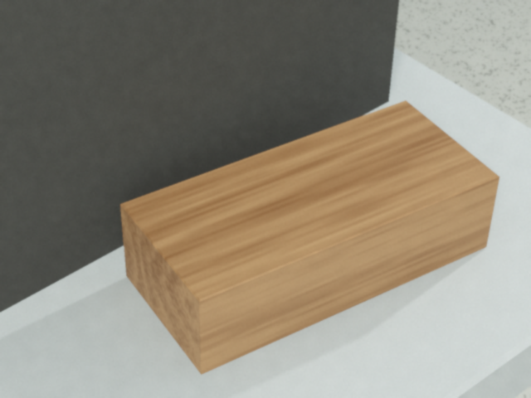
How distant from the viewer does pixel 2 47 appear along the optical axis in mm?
345

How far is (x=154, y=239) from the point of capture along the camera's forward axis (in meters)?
0.380

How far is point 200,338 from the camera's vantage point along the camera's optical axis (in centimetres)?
36.9

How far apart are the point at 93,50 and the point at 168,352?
10.4cm

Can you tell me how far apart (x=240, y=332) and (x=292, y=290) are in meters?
0.022

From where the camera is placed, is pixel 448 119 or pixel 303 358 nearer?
pixel 303 358

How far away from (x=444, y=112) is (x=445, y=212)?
0.105 meters

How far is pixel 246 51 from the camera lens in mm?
422

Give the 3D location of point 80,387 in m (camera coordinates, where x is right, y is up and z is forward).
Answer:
(-0.061, -0.062, 0.376)

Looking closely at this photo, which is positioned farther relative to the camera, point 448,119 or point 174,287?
point 448,119

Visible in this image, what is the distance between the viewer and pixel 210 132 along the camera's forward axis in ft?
1.414

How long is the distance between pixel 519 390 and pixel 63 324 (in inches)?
6.44

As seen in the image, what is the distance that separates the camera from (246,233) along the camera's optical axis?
0.383 metres

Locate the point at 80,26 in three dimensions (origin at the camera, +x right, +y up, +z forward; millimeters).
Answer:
(-58, 54, 362)

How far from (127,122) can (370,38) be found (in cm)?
12.3

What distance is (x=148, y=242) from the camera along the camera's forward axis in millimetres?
382

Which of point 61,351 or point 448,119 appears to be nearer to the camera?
point 61,351

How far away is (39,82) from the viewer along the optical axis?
0.361 m

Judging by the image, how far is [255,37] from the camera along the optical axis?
42.2cm

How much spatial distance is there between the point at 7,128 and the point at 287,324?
4.48 inches

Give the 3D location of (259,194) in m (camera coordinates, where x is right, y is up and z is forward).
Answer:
(-0.002, 0.002, 0.399)
